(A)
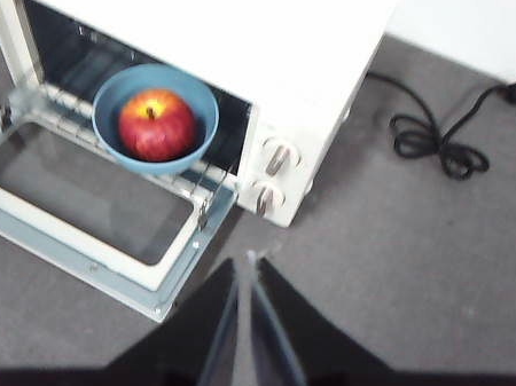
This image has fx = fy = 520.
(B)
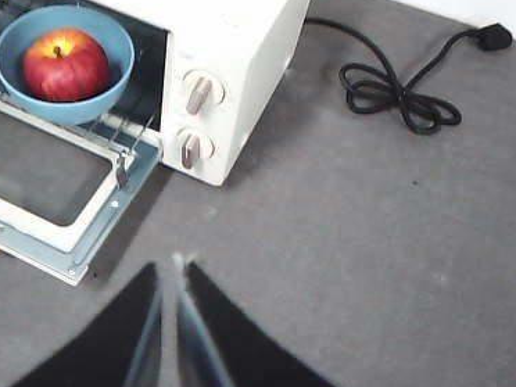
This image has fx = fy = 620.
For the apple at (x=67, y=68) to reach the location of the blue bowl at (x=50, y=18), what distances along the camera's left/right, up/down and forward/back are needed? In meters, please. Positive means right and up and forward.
-0.022, +0.050, +0.042

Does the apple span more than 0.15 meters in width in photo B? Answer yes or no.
No

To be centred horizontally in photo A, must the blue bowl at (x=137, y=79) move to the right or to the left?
right

